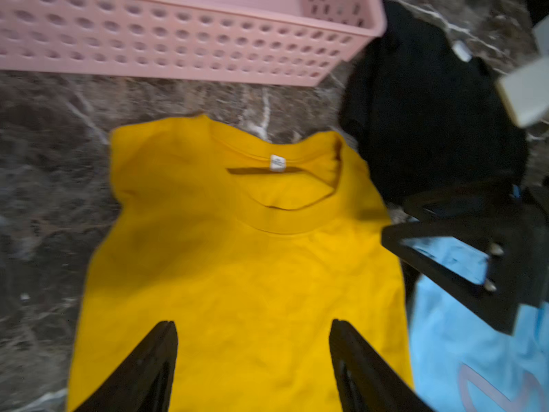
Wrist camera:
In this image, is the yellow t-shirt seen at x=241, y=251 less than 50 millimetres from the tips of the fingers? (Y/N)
N

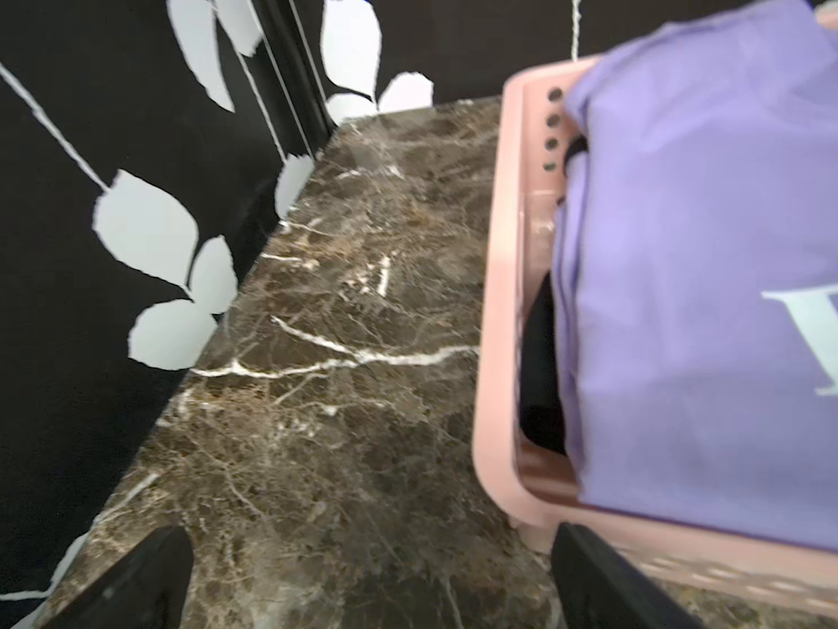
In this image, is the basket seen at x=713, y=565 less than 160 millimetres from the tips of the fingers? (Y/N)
Y

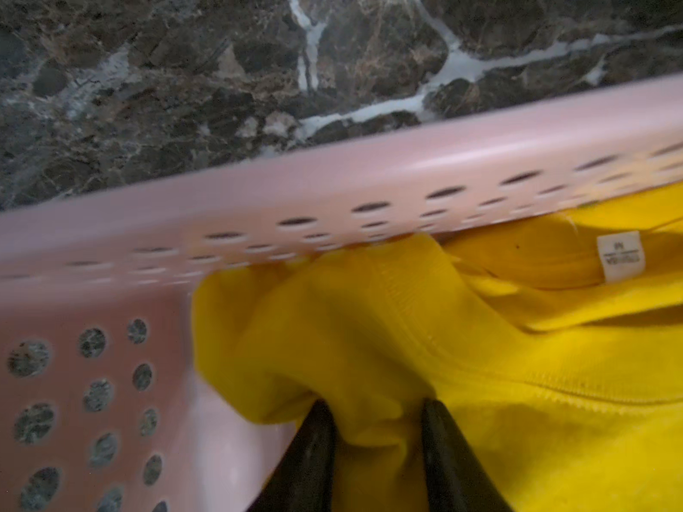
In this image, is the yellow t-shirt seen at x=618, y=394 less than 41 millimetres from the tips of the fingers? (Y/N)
N

